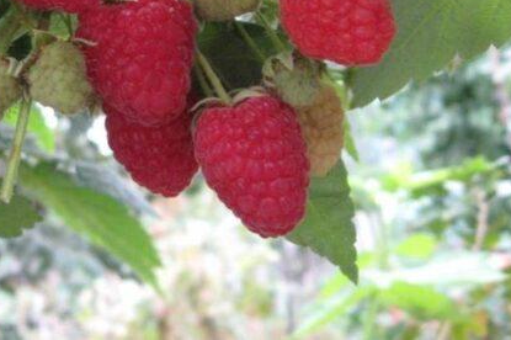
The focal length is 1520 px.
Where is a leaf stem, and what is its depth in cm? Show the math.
Position in the image: (15, 152)
Edge pixels: (4, 202), (28, 96)
Apparent size = sqrt((28 - 4)**2 + (202 - 96)**2) = 109 px
Physical size ~ 2.0 cm
Depth = focal length * physical size / apparent size = 1520 * 2.0 / 109 = 27.9 cm
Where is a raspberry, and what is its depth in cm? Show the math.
Position in the image: (255, 161)
Edge pixels: (230, 106), (286, 233)
Apparent size = sqrt((286 - 230)**2 + (233 - 106)**2) = 139 px
Physical size ~ 2.6 cm
Depth = focal length * physical size / apparent size = 1520 * 2.6 / 139 = 28.4 cm
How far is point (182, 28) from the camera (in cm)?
29.8
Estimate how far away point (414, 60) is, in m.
0.332
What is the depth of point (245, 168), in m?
0.288
